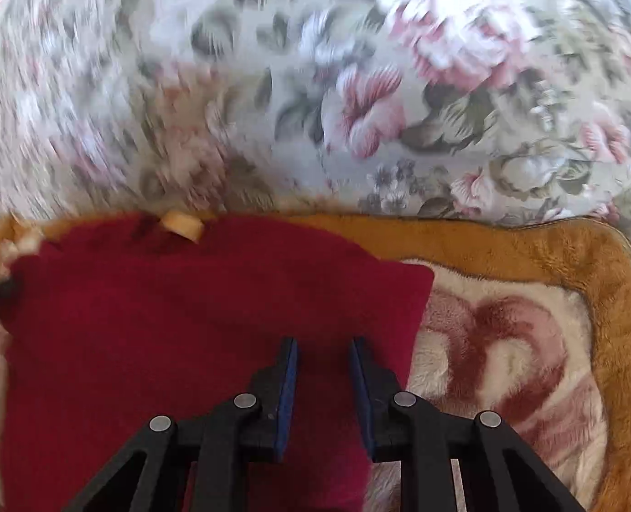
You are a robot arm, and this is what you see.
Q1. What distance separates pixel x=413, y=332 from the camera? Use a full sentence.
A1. Measured from the camera, pixel x=413, y=332 is 13.7 centimeters away.

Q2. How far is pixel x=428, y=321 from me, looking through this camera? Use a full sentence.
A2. The distance between the lens and pixel x=428, y=321 is 15.2 centimeters.

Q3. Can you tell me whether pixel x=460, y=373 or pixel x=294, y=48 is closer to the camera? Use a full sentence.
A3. Between pixel x=294, y=48 and pixel x=460, y=373, the nearer to the camera turns out to be pixel x=460, y=373.

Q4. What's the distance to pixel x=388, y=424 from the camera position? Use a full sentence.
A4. Measured from the camera, pixel x=388, y=424 is 6.8 centimeters away.

